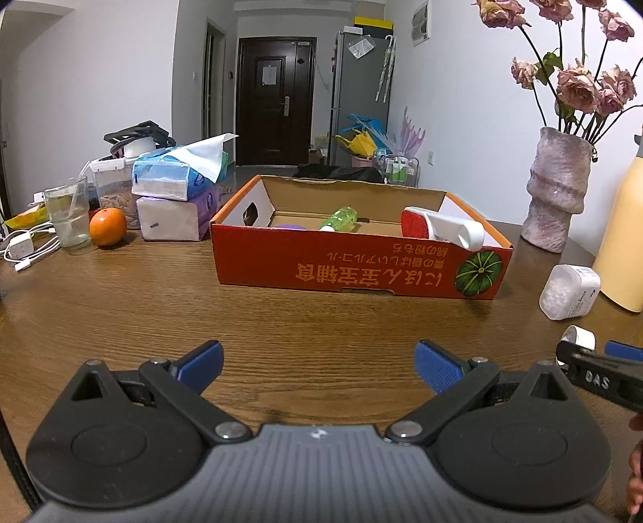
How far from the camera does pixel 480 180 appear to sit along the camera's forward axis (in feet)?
3.903

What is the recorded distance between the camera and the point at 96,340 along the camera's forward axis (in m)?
0.222

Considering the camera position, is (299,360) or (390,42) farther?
(390,42)

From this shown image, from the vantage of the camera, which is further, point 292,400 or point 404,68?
point 404,68

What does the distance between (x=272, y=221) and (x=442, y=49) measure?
69.48 inches

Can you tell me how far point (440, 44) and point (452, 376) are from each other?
6.786 feet

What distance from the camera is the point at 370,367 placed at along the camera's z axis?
9.15 inches

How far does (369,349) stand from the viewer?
250mm

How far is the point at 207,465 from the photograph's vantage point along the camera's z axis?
0.046 meters

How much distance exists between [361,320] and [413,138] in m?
2.123

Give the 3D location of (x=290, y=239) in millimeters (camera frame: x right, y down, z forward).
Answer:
(-29, -28, 287)

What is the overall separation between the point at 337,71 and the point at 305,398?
3015 millimetres

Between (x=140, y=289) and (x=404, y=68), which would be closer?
(x=140, y=289)

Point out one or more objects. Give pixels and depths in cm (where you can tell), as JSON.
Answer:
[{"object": "charger cable", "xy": [24, 250]}, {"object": "glass", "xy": [72, 217]}, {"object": "box", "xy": [362, 274], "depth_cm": 30.8}, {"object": "tape roll", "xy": [579, 337]}]

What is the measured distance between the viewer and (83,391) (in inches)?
2.58

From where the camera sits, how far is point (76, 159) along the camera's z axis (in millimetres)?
2161

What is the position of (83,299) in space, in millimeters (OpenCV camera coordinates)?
(-277, 36, 270)

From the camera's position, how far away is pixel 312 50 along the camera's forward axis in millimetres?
3670
